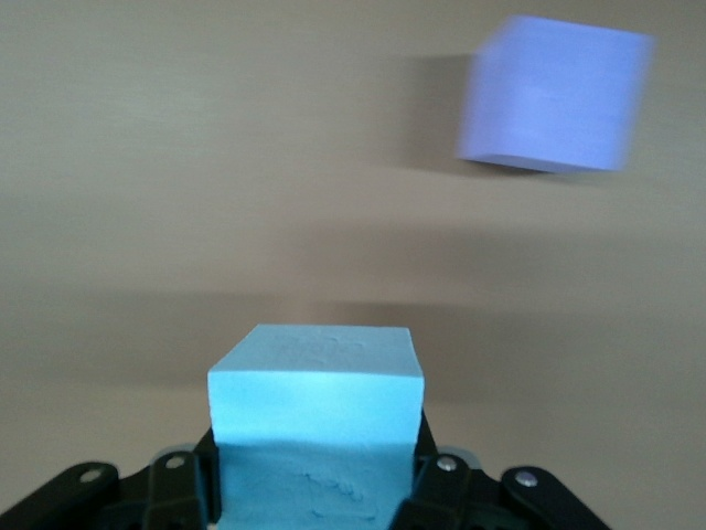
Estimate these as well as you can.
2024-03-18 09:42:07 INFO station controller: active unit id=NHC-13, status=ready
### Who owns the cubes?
Can't tell from the photo.

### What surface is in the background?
A plain, smooth beige-grey surface.

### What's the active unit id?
NHC-13

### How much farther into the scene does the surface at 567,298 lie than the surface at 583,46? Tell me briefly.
Just about 8.6 cm.

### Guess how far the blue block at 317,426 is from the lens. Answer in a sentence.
It's roughly 12.6 cm from the lens.

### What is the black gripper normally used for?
It is used for grasping and holding objects.

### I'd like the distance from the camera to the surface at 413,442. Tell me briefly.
Approximately 12.4 cm.

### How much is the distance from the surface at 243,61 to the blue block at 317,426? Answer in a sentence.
I get 20.8 cm.

